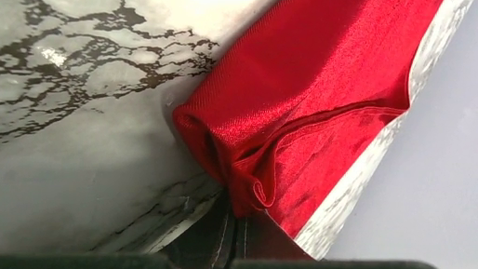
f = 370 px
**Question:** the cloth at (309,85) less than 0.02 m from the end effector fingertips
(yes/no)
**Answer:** no

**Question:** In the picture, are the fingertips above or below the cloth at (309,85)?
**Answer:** below

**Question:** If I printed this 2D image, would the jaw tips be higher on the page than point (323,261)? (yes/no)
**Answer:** yes

